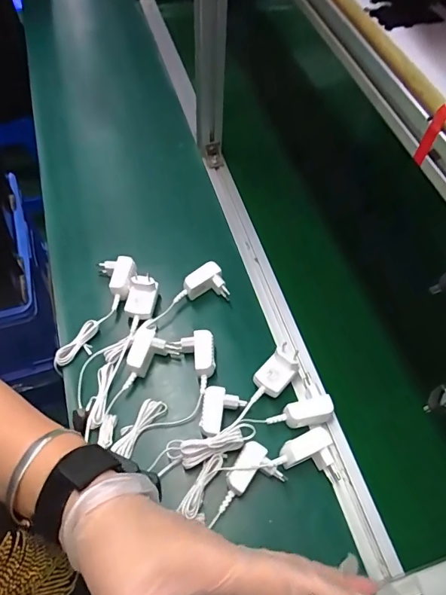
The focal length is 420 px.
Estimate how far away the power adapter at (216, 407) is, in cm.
52.9
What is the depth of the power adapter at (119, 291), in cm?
61.1
